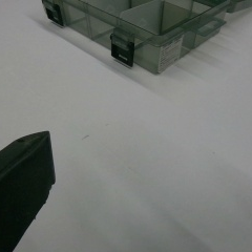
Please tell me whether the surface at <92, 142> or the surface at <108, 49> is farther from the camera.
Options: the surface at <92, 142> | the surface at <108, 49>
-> the surface at <108, 49>
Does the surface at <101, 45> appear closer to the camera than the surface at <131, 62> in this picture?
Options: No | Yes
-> No
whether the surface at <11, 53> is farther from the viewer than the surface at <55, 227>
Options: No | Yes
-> Yes
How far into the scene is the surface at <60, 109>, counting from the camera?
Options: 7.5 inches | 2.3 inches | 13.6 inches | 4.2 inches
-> 7.5 inches
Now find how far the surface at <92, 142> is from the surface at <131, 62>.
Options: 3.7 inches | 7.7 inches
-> 3.7 inches
